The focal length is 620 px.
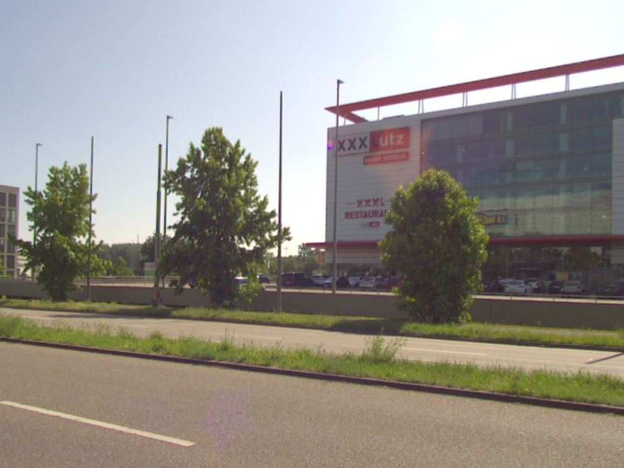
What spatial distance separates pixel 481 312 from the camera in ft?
108

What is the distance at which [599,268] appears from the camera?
73034mm

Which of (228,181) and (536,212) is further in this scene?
(536,212)

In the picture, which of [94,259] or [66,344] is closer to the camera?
[66,344]

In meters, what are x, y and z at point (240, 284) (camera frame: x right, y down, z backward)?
(-4.25, 2.87, -35.74)

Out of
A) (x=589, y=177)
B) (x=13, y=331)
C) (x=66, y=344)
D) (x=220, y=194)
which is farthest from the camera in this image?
(x=589, y=177)

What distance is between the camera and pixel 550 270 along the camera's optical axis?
71.9 meters

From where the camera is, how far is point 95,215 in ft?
149

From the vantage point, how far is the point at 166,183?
35.1m

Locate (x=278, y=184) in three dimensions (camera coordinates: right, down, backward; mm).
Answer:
(-1815, -2510, -32216)

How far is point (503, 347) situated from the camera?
1832cm

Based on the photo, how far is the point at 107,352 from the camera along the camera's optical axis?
10.9 m

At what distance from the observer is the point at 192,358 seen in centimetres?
1012

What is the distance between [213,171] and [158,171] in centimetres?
438

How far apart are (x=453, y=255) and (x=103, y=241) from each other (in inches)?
1119

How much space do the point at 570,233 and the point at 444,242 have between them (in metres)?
59.9

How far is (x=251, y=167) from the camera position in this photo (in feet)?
120

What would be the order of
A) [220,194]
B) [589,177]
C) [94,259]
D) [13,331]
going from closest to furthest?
[13,331], [220,194], [94,259], [589,177]

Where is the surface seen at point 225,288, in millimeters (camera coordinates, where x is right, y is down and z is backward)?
(-4986, 3009, -34739)

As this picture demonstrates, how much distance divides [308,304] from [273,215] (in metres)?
6.16

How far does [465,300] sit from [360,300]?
9.97 m

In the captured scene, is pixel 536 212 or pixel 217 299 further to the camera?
pixel 536 212

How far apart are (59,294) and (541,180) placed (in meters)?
63.1
